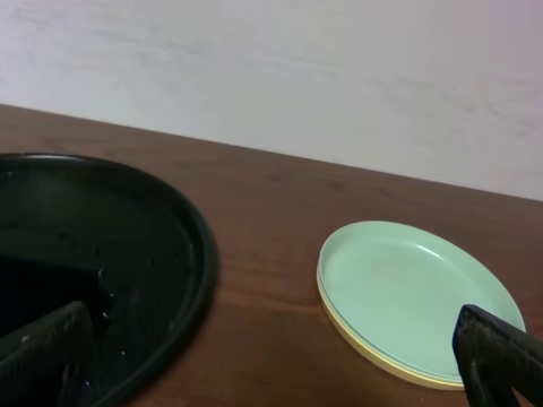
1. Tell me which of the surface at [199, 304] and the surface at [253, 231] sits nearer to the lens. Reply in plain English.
In the comparison between the surface at [199, 304] and the surface at [253, 231], the closer to the camera is the surface at [199, 304].
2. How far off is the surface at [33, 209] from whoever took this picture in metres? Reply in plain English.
In this image, the depth of the surface at [33, 209] is roughly 0.378 m.
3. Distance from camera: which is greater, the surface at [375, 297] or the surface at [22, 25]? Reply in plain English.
Ranking the surface at [375, 297] and the surface at [22, 25] by depth, the farther comes out as the surface at [22, 25].
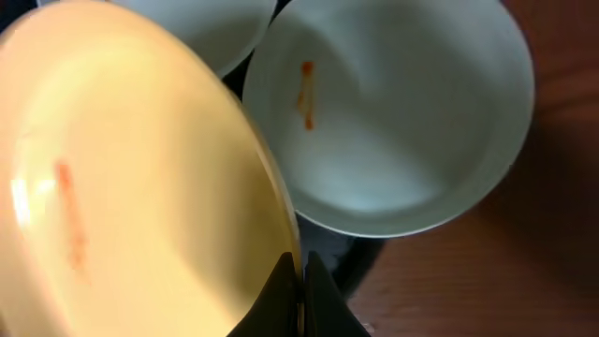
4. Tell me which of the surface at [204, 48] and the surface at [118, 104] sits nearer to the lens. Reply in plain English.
In the comparison between the surface at [204, 48] and the surface at [118, 104], the closer to the camera is the surface at [118, 104].
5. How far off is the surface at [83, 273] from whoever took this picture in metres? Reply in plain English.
In this image, the depth of the surface at [83, 273] is roughly 0.153 m.
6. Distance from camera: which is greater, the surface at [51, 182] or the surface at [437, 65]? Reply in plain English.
Ranking the surface at [51, 182] and the surface at [437, 65] by depth, the farther comes out as the surface at [437, 65].
